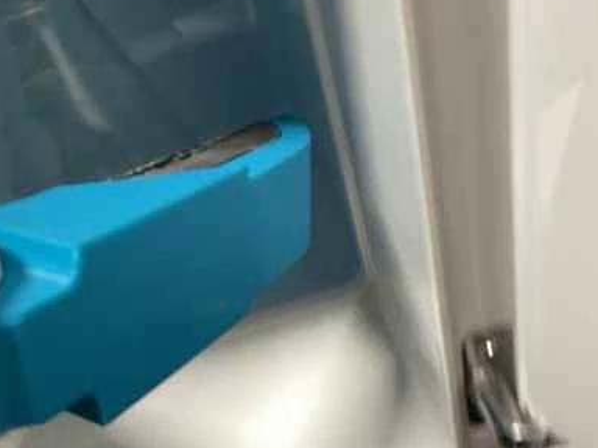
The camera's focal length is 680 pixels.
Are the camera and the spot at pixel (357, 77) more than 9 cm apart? Yes
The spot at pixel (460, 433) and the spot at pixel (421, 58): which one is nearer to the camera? The spot at pixel (421, 58)
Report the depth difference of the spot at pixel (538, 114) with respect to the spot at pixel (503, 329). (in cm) -4.0 cm
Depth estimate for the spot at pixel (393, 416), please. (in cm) 19.8 cm
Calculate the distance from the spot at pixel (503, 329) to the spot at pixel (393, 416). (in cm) 6.3 cm
